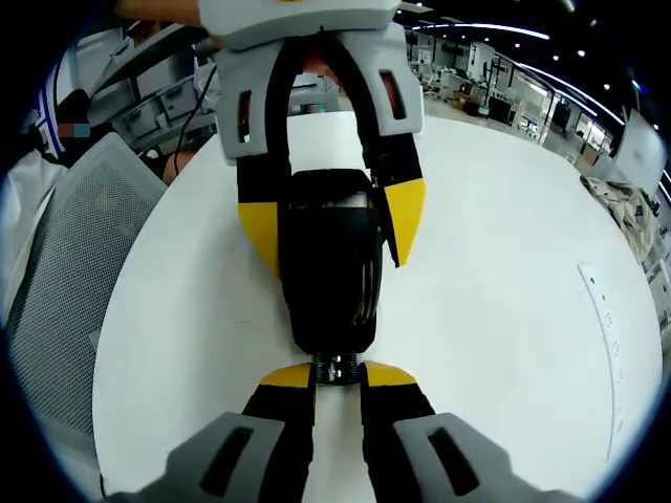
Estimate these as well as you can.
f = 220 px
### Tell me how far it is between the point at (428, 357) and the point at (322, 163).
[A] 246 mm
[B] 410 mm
[A] 246 mm

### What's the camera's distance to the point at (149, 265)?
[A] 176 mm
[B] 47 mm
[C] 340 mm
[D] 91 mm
[A] 176 mm

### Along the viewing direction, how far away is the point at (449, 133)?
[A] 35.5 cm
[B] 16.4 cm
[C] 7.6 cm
[A] 35.5 cm

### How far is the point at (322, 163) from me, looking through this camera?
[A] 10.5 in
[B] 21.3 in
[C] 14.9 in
[A] 10.5 in

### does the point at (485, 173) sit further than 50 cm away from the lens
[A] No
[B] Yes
[A] No

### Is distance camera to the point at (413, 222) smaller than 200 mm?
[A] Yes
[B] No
[A] Yes

